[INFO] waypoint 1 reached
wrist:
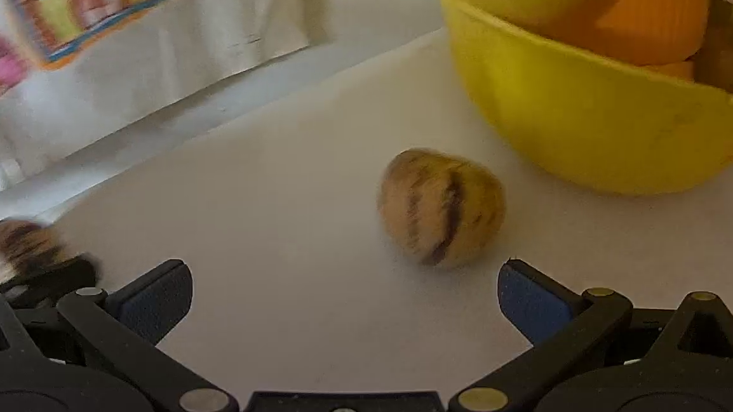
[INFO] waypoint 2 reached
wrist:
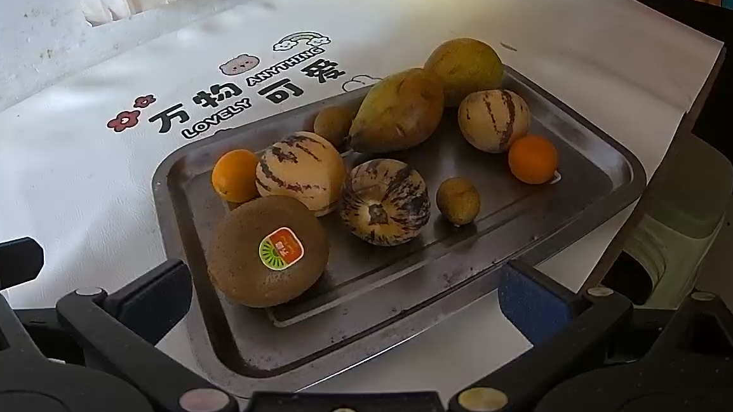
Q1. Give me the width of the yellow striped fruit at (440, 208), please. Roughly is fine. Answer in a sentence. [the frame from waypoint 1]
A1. That'd be about 49 mm.

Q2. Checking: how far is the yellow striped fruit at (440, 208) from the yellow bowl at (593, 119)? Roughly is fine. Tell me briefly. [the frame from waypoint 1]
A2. Somewhere around 62 mm.

